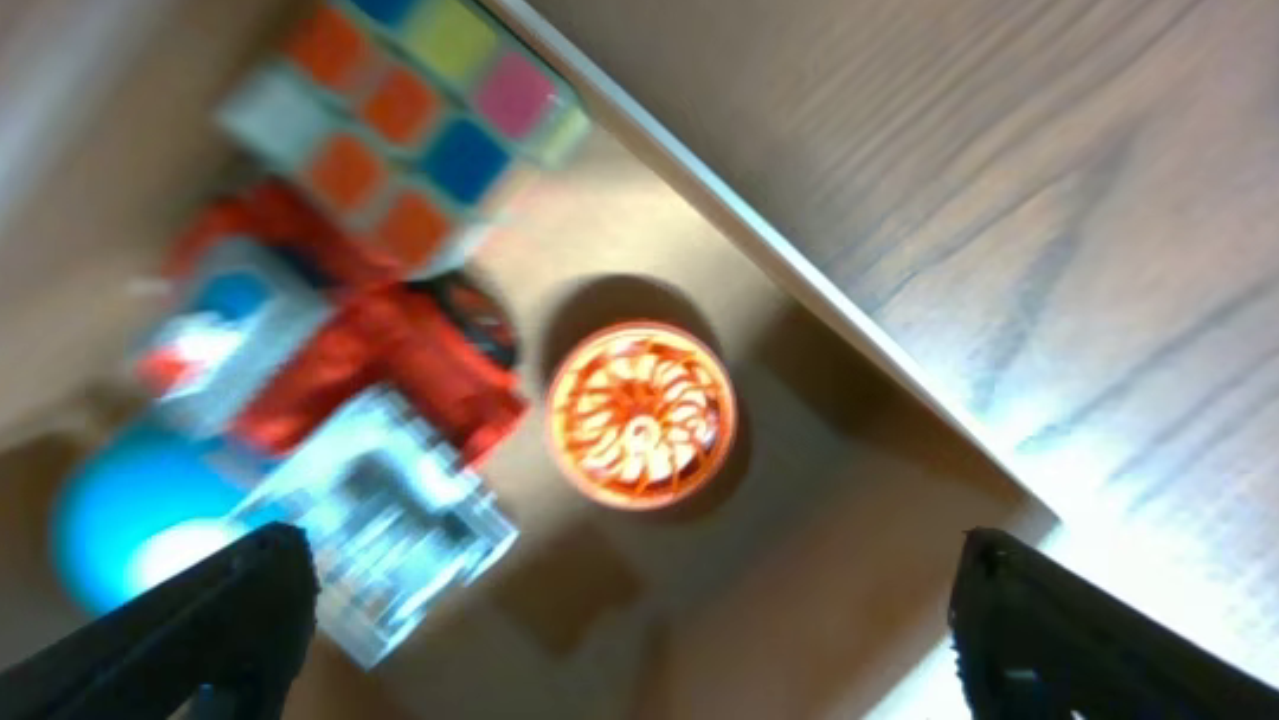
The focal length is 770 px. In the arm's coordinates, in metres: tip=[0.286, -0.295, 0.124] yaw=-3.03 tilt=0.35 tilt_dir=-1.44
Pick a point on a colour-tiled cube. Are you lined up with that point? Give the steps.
Colour-tiled cube: at (399, 81)
Where the gripper would land: (620, 372)
Error right in the picture: about -0.048 m
Error up in the picture: about 0.072 m
Picture right, in the arm's axes = (cos(yaw), sin(yaw)) = (cos(-3.03), sin(-3.03)) = (-0.994, -0.111)
Picture up, in the arm's axes = (-sin(yaw), cos(yaw)) = (0.111, -0.994)
Move = error right * picture right + error up * picture up = -0.048 * (-0.994, -0.111) + 0.072 * (0.111, -0.994) = (0.056, -0.066) m
Goal = tip + move = (0.286, -0.295) + (0.056, -0.066) = (0.342, -0.361) m
Length of the move = sqrt(0.056^2 + (-0.066)^2) = 0.087 m
Lined up (within 0.02 m)? 0.087 >= 0.02, so no
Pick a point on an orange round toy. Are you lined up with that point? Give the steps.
Orange round toy: at (643, 420)
Where the gripper would land: (620, 372)
Error right in the picture: about 0.007 m
Error up in the picture: about -0.013 m
Picture right, in the arm's axes = (cos(yaw), sin(yaw)) = (cos(-3.03), sin(-3.03)) = (-0.994, -0.111)
Picture up, in the arm's axes = (-sin(yaw), cos(yaw)) = (0.111, -0.994)
Move = error right * picture right + error up * picture up = 0.007 * (-0.994, -0.111) + (-0.013) * (0.111, -0.994) = (-0.008, 0.012) m
Goal = tip + move = (0.286, -0.295) + (-0.008, 0.012) = (0.278, -0.283) m
Length of the move = sqrt((-0.008)^2 + 0.012^2) = 0.014 m
Lined up (within 0.02 m)? 0.014 < 0.02, so yes
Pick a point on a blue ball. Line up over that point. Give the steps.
Blue ball: at (131, 526)
Where the gripper would land: (620, 372)
Error right in the picture: about -0.116 m
Error up in the picture: about -0.031 m
Picture right, in the arm's axes = (cos(yaw), sin(yaw)) = (cos(-3.03), sin(-3.03)) = (-0.994, -0.111)
Picture up, in the arm's axes = (-sin(yaw), cos(yaw)) = (0.111, -0.994)
Move = error right * picture right + error up * picture up = -0.116 * (-0.994, -0.111) + (-0.031) * (0.111, -0.994) = (0.112, 0.044) m
Goal = tip + move = (0.286, -0.295) + (0.112, 0.044) = (0.398, -0.251) m
Length of the move = sqrt(0.112^2 + 0.044^2) = 0.120 m
Lined up to begin with (within 0.02 m)? 0.120 >= 0.02, so no
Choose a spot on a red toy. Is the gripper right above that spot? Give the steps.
Red toy: at (368, 354)
Where the gripper would land: (620, 372)
Error right in the picture: about -0.056 m
Error up in the picture: about 0.012 m
Picture right, in the arm's axes = (cos(yaw), sin(yaw)) = (cos(-3.03), sin(-3.03)) = (-0.994, -0.111)
Picture up, in the arm's axes = (-sin(yaw), cos(yaw)) = (0.111, -0.994)
Move = error right * picture right + error up * picture up = -0.056 * (-0.994, -0.111) + 0.012 * (0.111, -0.994) = (0.057, -0.006) m
Goal = tip + move = (0.286, -0.295) + (0.057, -0.006) = (0.343, -0.301) m
Length of the move = sqrt(0.057^2 + (-0.006)^2) = 0.057 m
Lined up (within 0.02 m)? 0.057 >= 0.02, so no
